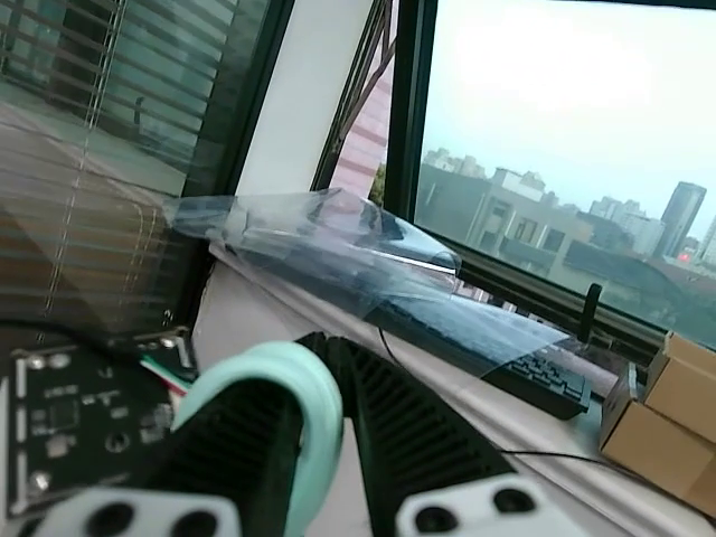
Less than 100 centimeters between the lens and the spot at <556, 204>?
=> Yes
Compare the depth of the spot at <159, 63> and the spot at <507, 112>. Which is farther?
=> spot at <507, 112>
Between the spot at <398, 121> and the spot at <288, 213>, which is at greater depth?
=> spot at <398, 121>
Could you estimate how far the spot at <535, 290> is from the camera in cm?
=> 74.3
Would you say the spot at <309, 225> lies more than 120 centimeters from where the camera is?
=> No
